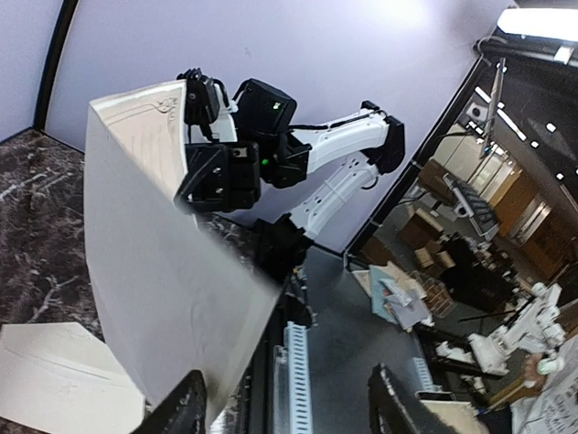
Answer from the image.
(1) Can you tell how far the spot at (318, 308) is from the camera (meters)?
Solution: ~0.696 metres
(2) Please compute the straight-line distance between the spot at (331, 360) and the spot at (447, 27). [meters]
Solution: ~0.807 metres
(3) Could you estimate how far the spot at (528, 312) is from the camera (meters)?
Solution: ~0.735 metres
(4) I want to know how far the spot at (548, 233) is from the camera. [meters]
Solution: ~3.379 metres
